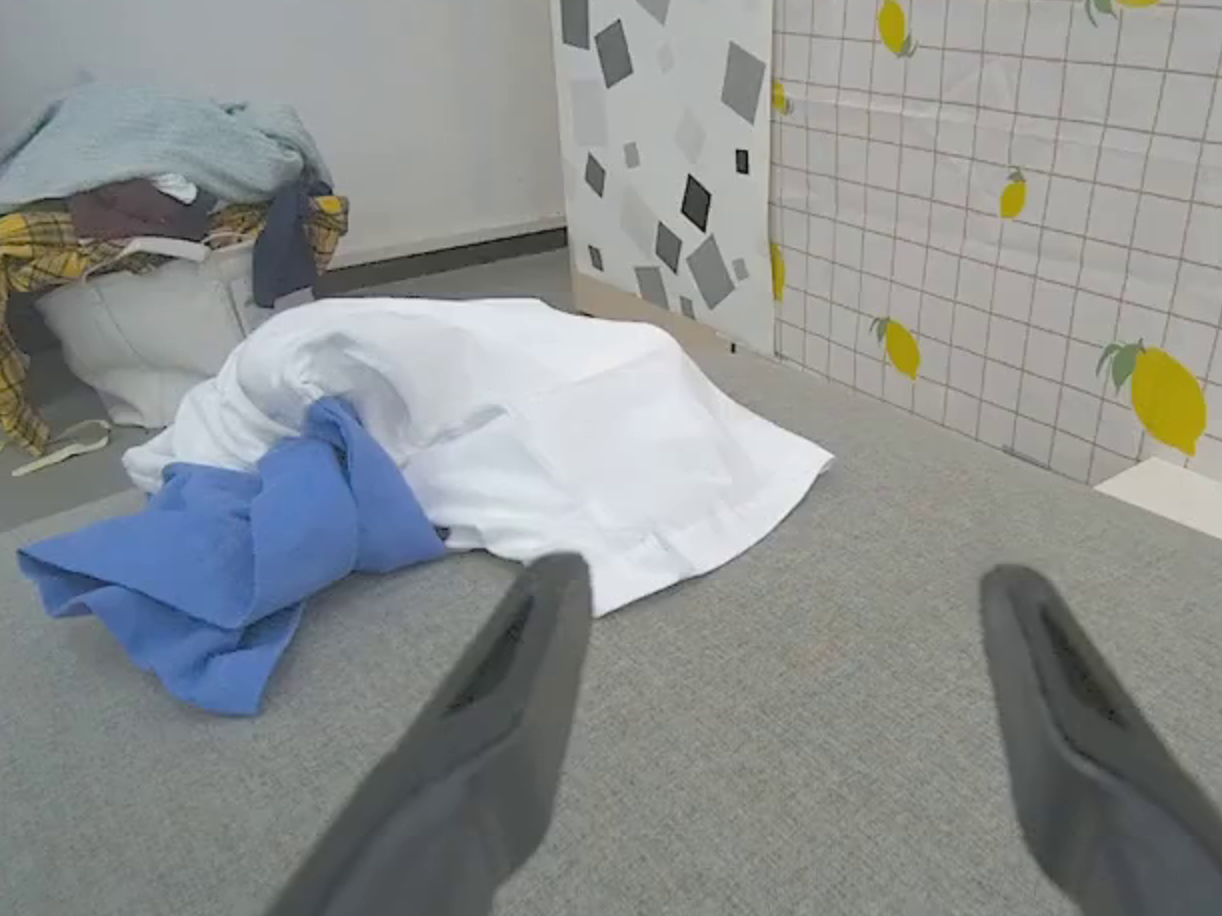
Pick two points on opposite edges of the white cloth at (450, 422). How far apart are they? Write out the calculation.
Real size ~ 22.6 cm
Edge pixels: (227, 361), (785, 514)
Size in pixels = sqrt((785 - 227)**2 + (514 - 361)**2) = 579 px
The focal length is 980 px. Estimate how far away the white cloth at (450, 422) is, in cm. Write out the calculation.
Depth = focal length * real size / size in pixels = 980 * 22.6 / 579 = 38.3 cm
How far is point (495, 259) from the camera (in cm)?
202.7
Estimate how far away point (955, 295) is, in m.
1.083
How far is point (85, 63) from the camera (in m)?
1.458
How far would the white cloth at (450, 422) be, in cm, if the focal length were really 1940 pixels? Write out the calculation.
Depth = focal length * real size / size in pixels = 1940 * 22.6 / 579 = 75.7 cm
